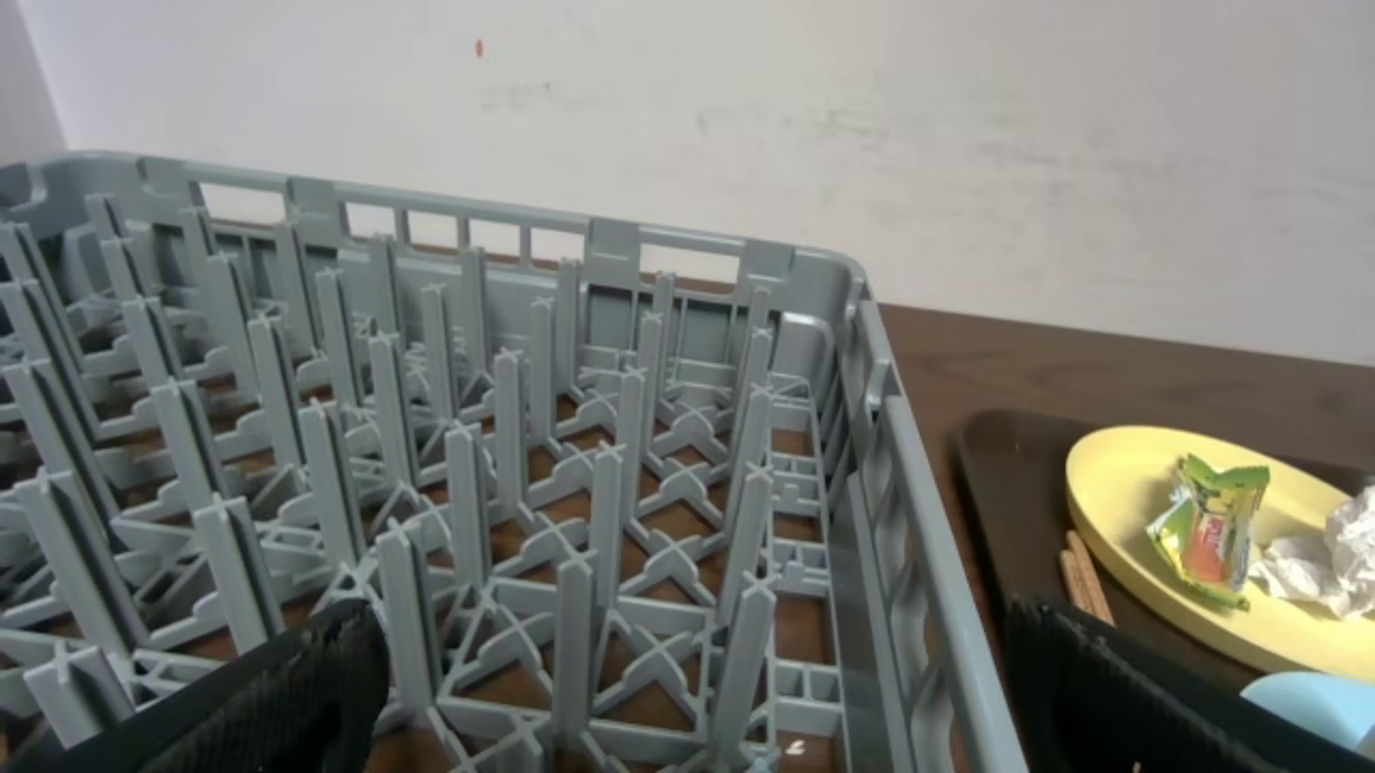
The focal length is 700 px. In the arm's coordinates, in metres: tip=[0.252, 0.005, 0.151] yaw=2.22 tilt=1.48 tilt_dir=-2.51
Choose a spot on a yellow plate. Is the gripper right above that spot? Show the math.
Yellow plate: pixel (1281, 636)
Spot straight below the gripper: below the picture
Error right in the picture ~ 0.301 m
Error up in the picture ~ 0.154 m
Picture right, in the arm's axes = (cos(yaw), sin(yaw)) = (cos(2.22), sin(2.22)) = (-0.605, 0.797)
Picture up, in the arm's axes = (-sin(yaw), cos(yaw)) = (-0.797, -0.605)
Move = error right * picture right + error up * picture up = 0.301 * (-0.605, 0.797) + 0.154 * (-0.797, -0.605) = (-0.305, 0.147) m
Target = tip + move = (0.252, 0.005) + (-0.305, 0.147) = (-0.053, 0.152) m
Length of the move = sqrt((-0.305)**2 + 0.147**2) = 0.339 m
Lined up (within 0.02 m)? 0.339 >= 0.02, so no
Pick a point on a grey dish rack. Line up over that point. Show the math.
Grey dish rack: pixel (456, 404)
Spot straight below the gripper: below the picture
Error right in the picture ~ -0.112 m
Error up in the picture ~ 0.261 m
Picture right, in the arm's axes = (cos(yaw), sin(yaw)) = (cos(2.22), sin(2.22)) = (-0.605, 0.797)
Picture up, in the arm's axes = (-sin(yaw), cos(yaw)) = (-0.797, -0.605)
Move = error right * picture right + error up * picture up = -0.112 * (-0.605, 0.797) + 0.261 * (-0.797, -0.605) = (-0.140, -0.247) m
Target = tip + move = (0.252, 0.005) + (-0.140, -0.247) = (0.112, -0.242) m
Length of the move = sqrt((-0.140)**2 + (-0.247)**2) = 0.284 m
Lined up already (within 0.02 m)? 0.284 >= 0.02, so no
